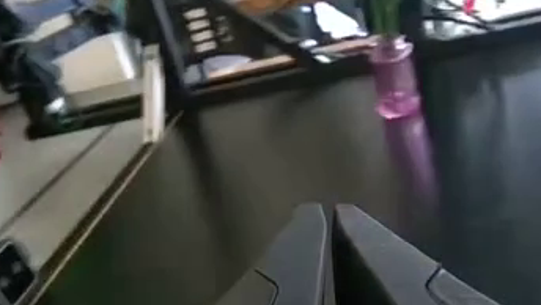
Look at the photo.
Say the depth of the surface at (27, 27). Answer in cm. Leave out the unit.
81.5
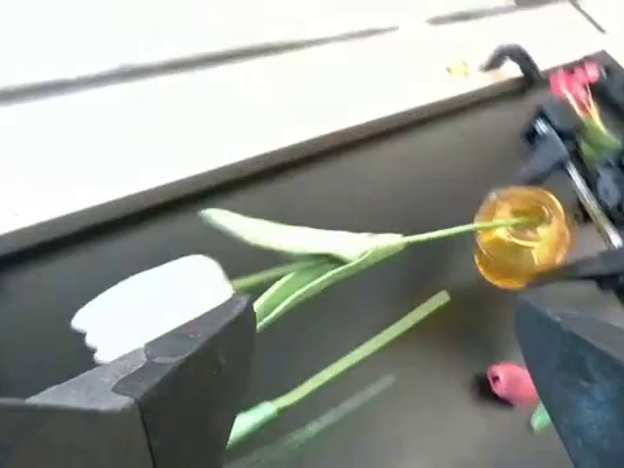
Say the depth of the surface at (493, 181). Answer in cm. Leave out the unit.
49.6
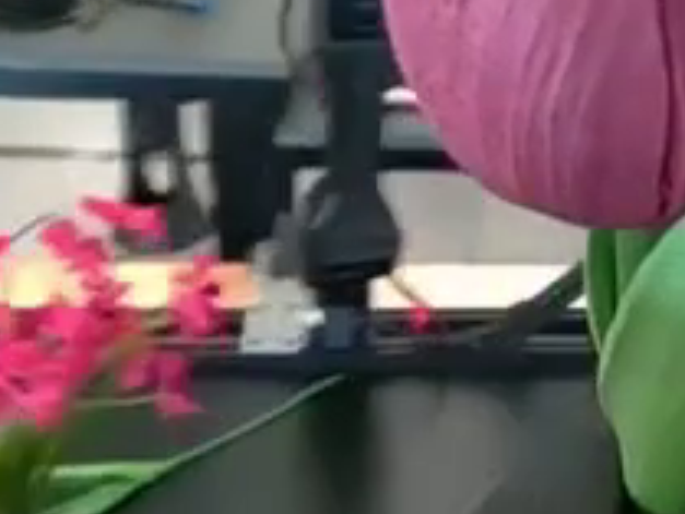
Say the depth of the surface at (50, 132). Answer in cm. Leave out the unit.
322.1
